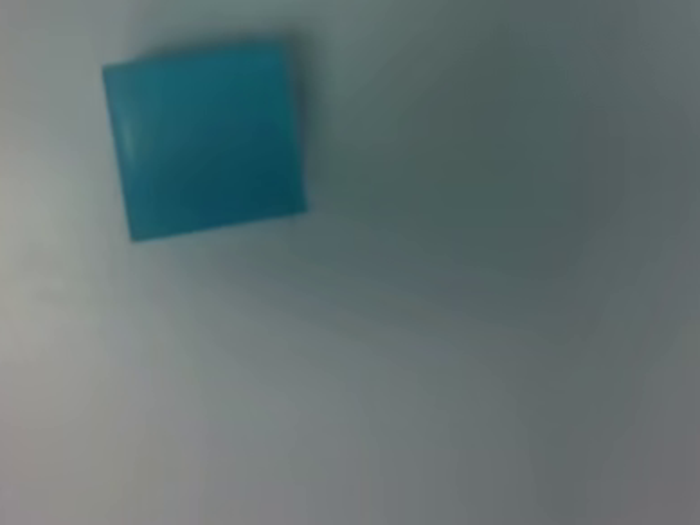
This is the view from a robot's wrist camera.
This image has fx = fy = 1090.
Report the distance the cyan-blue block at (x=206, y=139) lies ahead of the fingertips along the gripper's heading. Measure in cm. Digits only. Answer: 12.6
